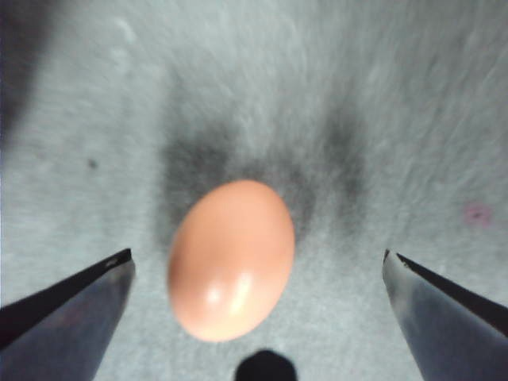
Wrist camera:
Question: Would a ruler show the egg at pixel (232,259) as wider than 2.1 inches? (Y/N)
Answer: N.

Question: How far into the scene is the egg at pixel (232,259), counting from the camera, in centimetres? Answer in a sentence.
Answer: The distance between the lens and the egg at pixel (232,259) is 11.7 centimetres.

